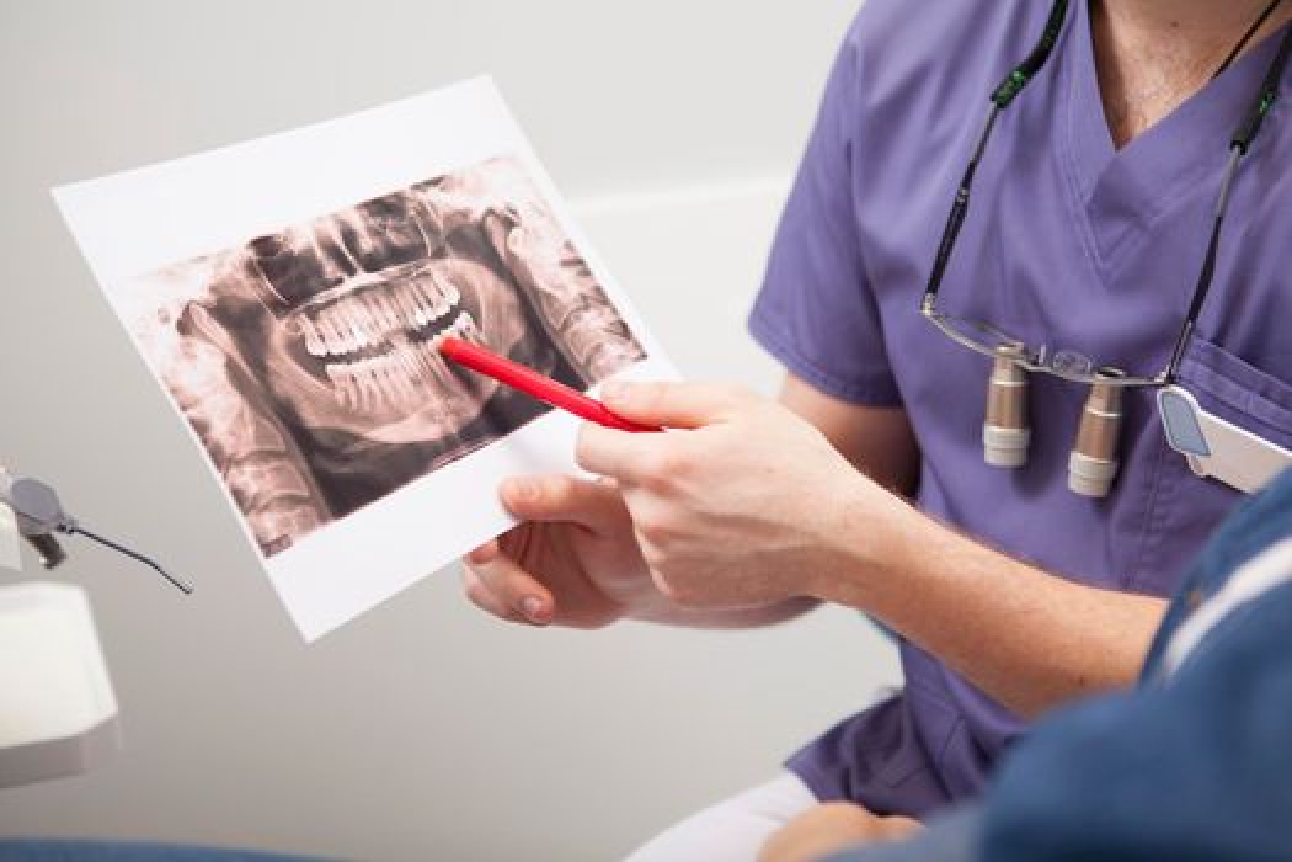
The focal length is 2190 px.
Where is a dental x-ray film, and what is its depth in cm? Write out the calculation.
Pixel: (355, 331)
Edges: (143, 168), (572, 469)
Apparent size = √((572 - 143)² + (469 - 168)²) = 524 px
True size ≈ 24.3 cm
Distance from the camera = focal length × true size / apparent size = 2190 × 24.3 / 524 = 101.6 cm
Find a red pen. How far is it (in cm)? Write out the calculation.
Pixel: (535, 382)
Edges: (439, 343), (660, 429)
Apparent size = √((660 - 439)² + (429 - 343)²) = 237 px
True size ≈ 10.9 cm
Distance from the camera = focal length × true size / apparent size = 2190 × 10.9 / 237 = 100.7 cm
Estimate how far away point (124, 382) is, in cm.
137.7
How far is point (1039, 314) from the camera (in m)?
1.063
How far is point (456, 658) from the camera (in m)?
1.498
